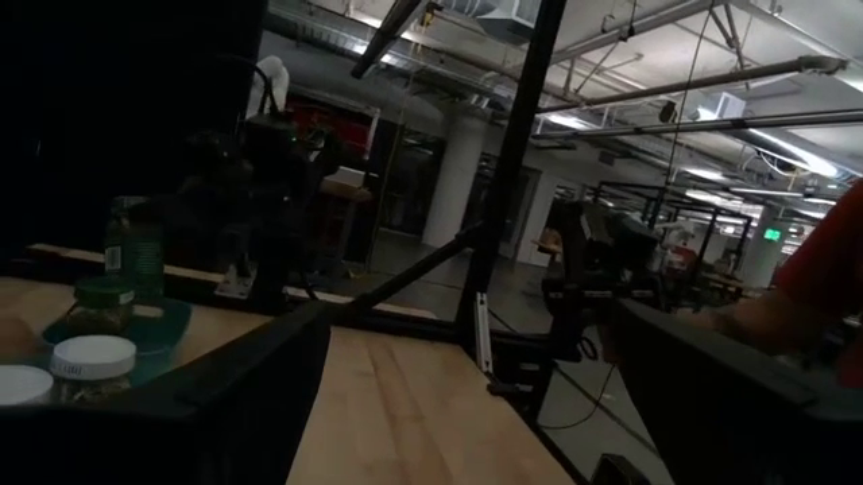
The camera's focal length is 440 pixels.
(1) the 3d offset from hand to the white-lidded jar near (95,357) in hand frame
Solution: left 0.24 meters, down 0.11 meters and forward 0.15 meters
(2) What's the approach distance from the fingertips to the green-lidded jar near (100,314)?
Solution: 0.26 meters
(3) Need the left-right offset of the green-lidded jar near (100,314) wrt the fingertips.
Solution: left 0.32 meters
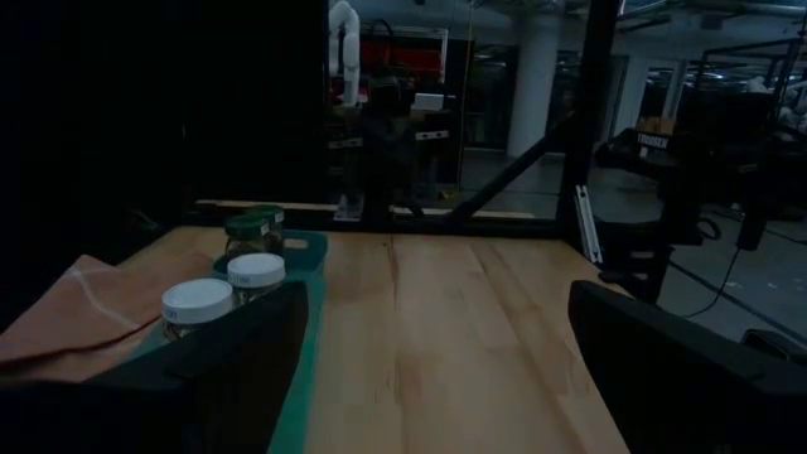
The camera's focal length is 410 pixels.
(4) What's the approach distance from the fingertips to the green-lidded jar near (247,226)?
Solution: 0.34 meters
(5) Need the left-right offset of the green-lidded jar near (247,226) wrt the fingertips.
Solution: left 0.19 meters
